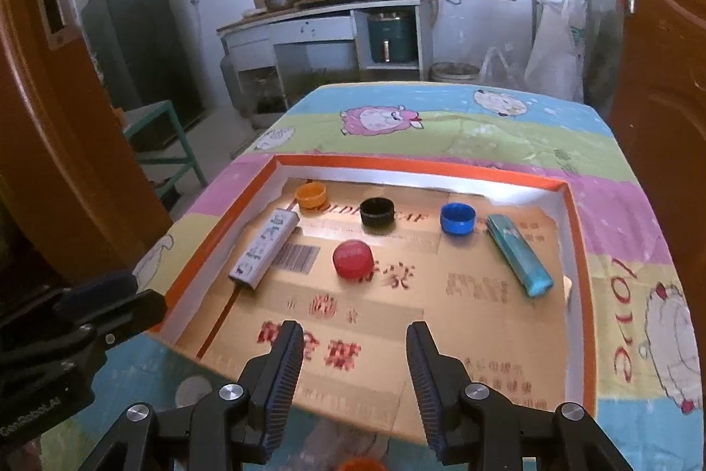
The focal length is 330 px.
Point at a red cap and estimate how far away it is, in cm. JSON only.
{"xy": [353, 259], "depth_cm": 23.6}
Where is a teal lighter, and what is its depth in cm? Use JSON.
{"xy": [519, 254], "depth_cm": 21.6}
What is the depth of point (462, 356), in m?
0.19
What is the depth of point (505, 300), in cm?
20.6
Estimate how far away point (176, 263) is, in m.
0.28
